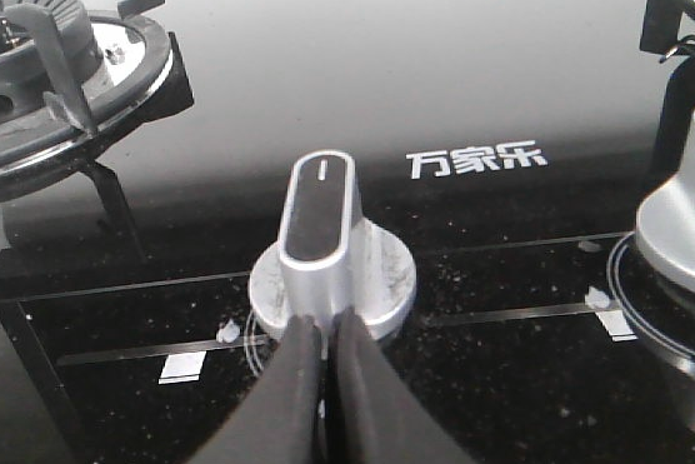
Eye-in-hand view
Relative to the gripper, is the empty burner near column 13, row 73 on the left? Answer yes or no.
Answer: Yes.
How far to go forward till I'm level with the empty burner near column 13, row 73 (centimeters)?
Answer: 18.7
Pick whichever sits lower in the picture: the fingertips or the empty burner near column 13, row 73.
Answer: The fingertips.
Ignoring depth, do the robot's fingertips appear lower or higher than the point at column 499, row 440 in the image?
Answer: Higher.
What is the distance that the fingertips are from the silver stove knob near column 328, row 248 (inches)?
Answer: 0.9
